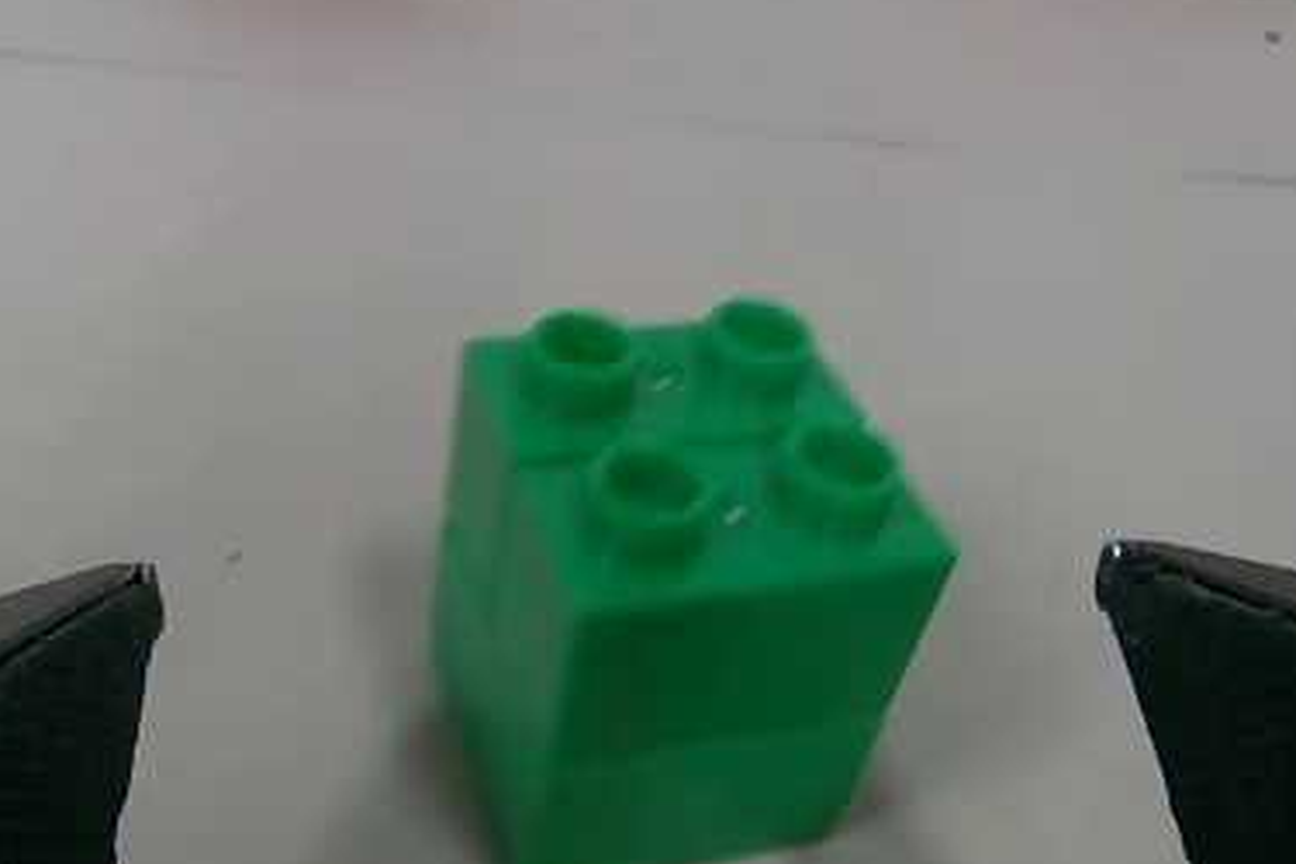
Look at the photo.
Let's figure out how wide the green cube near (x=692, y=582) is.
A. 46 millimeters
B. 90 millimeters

A.

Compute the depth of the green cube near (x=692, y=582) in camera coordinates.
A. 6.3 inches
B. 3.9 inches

B.

